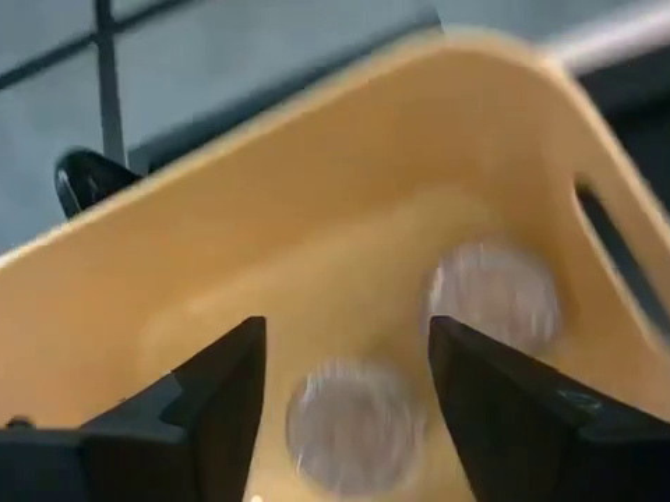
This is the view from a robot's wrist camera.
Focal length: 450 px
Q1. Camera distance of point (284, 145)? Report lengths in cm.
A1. approximately 13.5 centimetres

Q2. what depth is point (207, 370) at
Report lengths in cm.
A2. approximately 7.4 centimetres

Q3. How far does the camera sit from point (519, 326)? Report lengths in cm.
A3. approximately 12.2 centimetres

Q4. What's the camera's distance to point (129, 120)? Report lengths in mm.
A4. approximately 1314 millimetres

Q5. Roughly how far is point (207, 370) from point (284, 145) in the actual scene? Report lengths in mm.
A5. approximately 80 millimetres

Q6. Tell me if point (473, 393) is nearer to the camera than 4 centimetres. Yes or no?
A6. no

